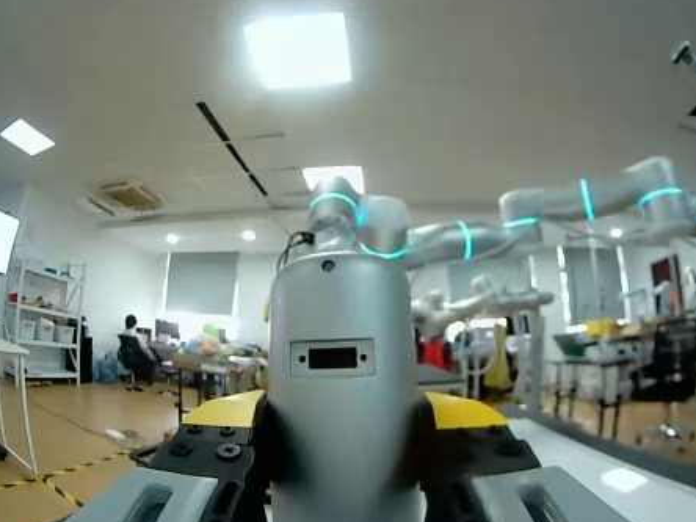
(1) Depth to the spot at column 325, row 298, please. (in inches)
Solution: Approximately 3.7 inches.
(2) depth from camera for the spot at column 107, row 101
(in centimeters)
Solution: Somewhere near 193.5 centimeters.
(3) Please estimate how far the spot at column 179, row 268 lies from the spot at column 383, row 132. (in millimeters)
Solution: They're about 4287 millimeters apart.
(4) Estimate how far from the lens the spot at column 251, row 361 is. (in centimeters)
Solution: It's about 258.4 centimeters away.
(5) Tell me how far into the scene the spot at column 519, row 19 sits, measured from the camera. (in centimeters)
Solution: Its depth is about 140.6 centimeters.
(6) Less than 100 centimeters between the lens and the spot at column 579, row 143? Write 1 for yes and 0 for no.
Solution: 0
